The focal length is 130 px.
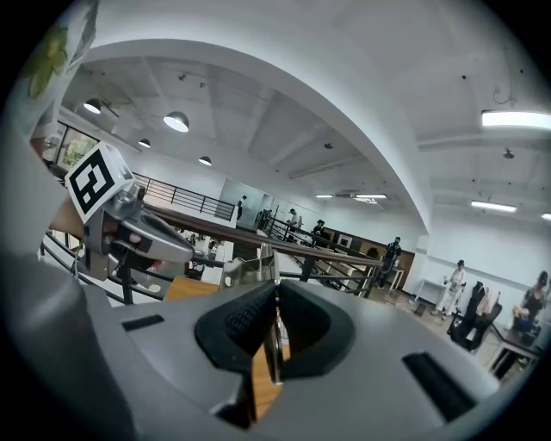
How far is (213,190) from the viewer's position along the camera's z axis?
580.8cm

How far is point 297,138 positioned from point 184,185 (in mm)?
5316

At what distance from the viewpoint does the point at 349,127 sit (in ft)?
3.20

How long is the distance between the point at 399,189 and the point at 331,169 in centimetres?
315.2

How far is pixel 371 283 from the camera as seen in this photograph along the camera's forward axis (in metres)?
1.47

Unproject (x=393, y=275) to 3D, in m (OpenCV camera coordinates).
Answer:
(3.976, 2.036, 3.394)

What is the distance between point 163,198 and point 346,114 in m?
6.96

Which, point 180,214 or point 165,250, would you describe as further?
point 180,214

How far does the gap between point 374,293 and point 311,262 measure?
11.240 ft

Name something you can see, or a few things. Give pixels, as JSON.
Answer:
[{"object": "thin metal strip", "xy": [272, 332]}]

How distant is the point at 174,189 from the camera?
4.99m

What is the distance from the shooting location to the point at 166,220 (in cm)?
56.0

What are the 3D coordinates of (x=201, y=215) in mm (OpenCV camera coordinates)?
(-3706, -47, 5624)

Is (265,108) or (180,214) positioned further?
(265,108)

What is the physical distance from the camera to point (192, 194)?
5.38 m

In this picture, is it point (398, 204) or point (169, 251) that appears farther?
point (398, 204)

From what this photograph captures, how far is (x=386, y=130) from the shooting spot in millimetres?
1183

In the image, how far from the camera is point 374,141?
1.03 m
